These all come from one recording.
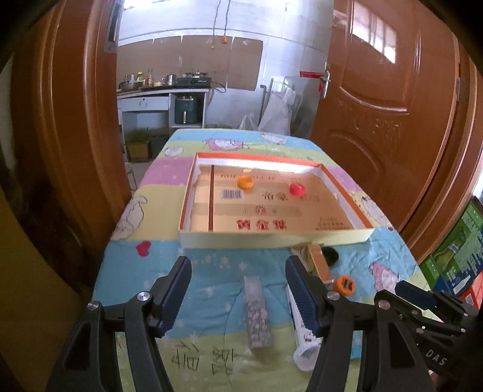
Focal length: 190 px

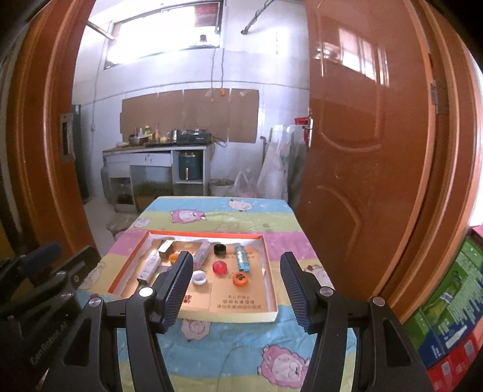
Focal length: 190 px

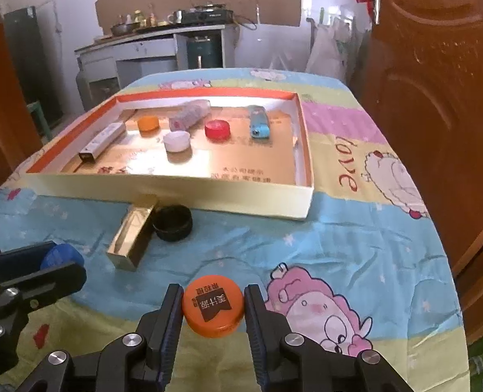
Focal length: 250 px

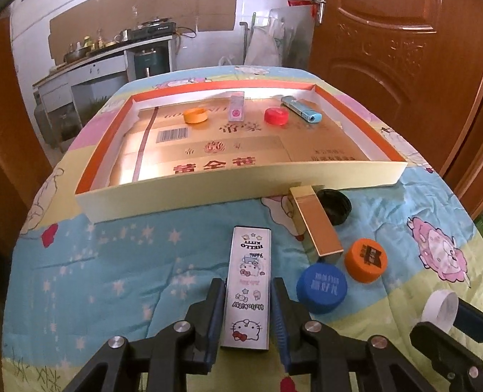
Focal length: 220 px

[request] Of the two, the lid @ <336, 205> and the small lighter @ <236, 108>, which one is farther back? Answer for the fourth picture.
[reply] The small lighter.
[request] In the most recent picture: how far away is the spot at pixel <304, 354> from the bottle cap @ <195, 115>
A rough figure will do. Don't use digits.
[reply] Two hundred fifty-six millimetres.
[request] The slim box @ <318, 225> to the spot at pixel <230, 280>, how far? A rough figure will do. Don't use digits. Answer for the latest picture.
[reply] Sixty-five millimetres.
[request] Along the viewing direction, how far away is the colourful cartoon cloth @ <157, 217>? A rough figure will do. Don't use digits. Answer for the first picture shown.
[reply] Two hundred fifty-five millimetres.
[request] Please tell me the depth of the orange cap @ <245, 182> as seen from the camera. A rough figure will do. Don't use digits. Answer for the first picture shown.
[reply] Three hundred thirty-one millimetres.
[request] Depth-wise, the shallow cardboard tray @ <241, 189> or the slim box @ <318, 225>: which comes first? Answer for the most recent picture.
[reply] The slim box.
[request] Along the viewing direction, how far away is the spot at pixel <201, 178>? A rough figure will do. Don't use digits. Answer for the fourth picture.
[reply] One hundred forty-six millimetres.
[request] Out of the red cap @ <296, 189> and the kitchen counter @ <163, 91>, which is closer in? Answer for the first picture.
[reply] The red cap.
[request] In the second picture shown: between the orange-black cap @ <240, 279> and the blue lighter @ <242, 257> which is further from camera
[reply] The blue lighter.
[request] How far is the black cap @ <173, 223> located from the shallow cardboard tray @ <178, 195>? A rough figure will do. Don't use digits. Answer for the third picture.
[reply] Twenty-four millimetres.
